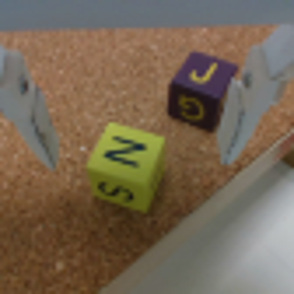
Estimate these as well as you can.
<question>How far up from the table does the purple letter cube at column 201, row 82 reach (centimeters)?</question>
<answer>~3.5 cm</answer>
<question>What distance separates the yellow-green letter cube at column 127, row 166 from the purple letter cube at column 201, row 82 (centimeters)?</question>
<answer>~8.0 cm</answer>
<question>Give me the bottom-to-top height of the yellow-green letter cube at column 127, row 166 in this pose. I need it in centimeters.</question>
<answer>~3.4 cm</answer>
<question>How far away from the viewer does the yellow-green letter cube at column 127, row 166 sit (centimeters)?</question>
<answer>~19.9 cm</answer>
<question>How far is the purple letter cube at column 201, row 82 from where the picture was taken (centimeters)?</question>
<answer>~23.9 cm</answer>
